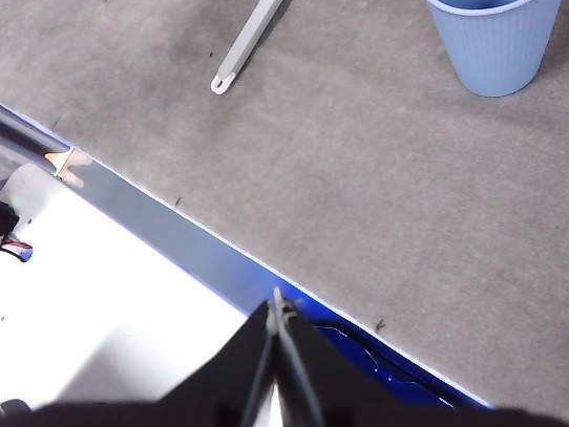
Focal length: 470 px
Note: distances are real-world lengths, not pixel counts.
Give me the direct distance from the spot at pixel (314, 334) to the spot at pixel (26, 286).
Just about 455 millimeters.
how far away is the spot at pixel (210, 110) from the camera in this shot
Roughly 452 millimeters.
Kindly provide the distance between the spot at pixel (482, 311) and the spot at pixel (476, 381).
Best guess: 44 millimeters.
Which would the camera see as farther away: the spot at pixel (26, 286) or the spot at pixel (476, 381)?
The spot at pixel (26, 286), by depth.
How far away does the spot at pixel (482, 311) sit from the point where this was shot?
It's roughly 308 millimeters from the lens.
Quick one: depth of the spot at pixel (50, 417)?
Around 55 millimeters.
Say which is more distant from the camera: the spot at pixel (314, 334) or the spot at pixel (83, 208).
The spot at pixel (83, 208) is further away.
